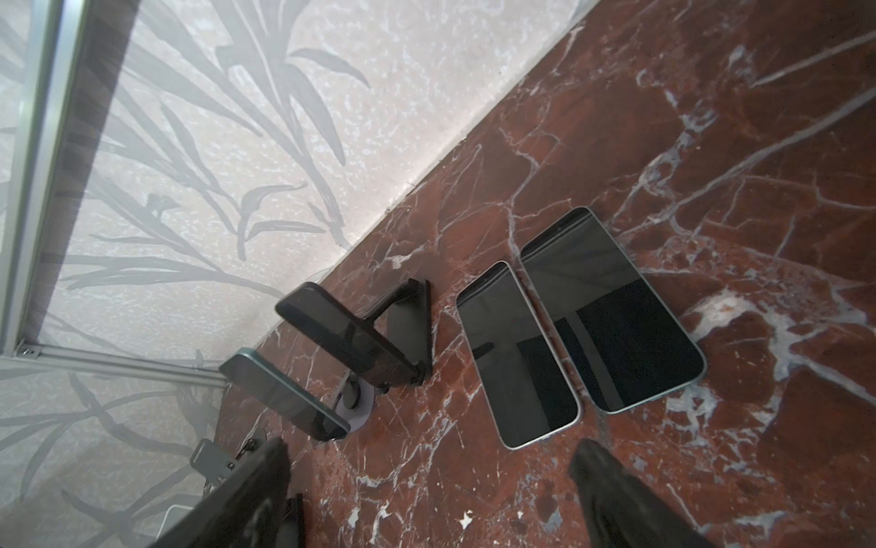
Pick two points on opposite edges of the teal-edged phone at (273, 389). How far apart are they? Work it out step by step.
Real size ~ 14.4 cm
Opposite edges: (231, 357), (337, 438)
Apparent size = sqrt((337 - 231)**2 + (438 - 357)**2) = 133 px
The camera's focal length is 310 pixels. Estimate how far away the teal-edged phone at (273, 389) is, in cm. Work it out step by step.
Distance from the camera = focal length * real size / apparent size = 310 * 14.4 / 133 = 33.6 cm
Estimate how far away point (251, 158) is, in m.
0.453
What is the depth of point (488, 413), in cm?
27.5
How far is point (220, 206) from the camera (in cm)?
50.0
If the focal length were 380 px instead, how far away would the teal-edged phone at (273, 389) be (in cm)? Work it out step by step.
Distance from the camera = focal length * real size / apparent size = 380 * 14.4 / 133 = 41.1 cm
